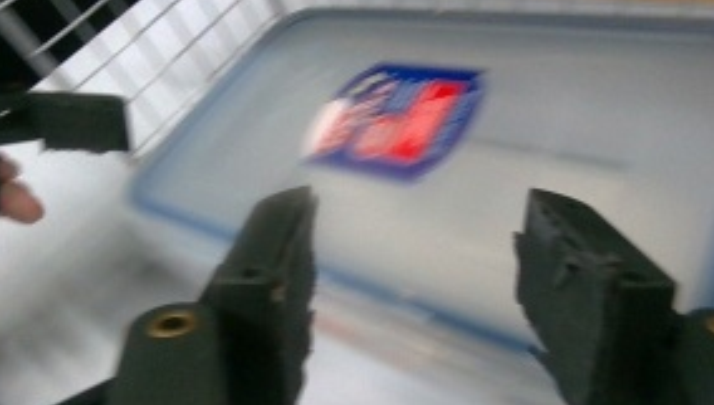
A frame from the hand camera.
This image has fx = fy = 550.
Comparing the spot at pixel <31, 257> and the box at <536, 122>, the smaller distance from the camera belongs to the box at <536, 122>.
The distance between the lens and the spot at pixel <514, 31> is 30.5 centimeters.
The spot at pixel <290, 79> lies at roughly 34.4 centimeters from the camera.
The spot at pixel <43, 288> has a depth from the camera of 31.0 centimeters.
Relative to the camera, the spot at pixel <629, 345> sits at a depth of 7.4 centimeters.
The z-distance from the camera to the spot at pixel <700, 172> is 20.8 centimeters.
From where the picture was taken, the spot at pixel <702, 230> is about 19.3 centimeters away.
